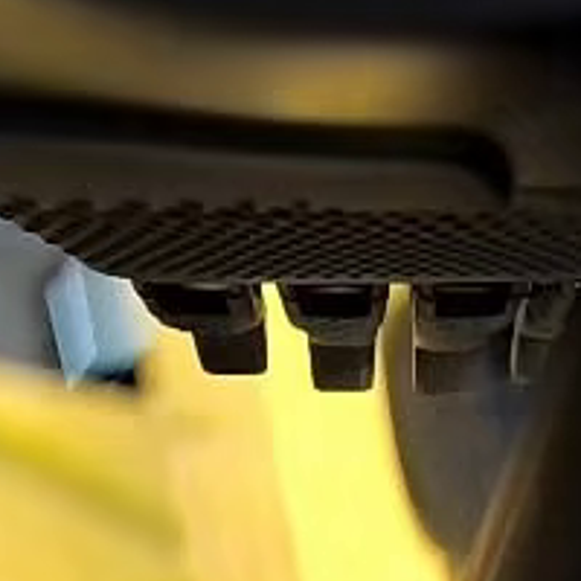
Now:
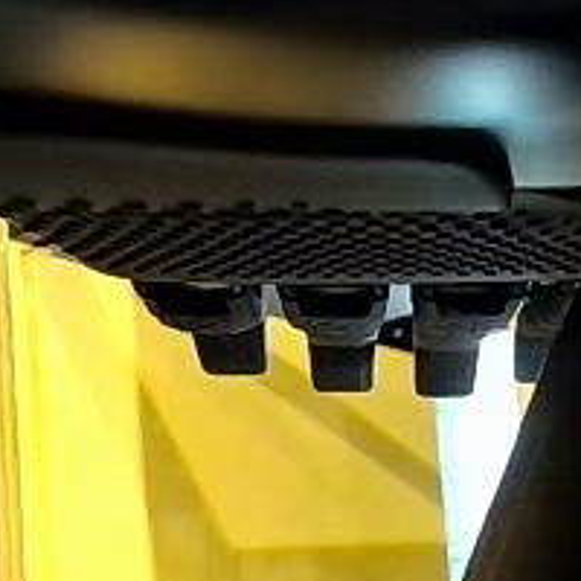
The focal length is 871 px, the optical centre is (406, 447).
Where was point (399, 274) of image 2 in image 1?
on the gripper
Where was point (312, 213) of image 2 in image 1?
on the gripper
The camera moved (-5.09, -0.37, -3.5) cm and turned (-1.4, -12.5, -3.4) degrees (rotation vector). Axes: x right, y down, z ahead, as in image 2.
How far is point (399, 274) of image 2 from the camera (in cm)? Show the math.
Match in image 1: it moves with the camera, so can't triangulate
Depth by eye ≈ 9.3 cm
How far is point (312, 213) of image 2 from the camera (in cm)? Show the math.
Match in image 1: it moves with the camera, so can't triangulate
Depth by eye ≈ 7.7 cm
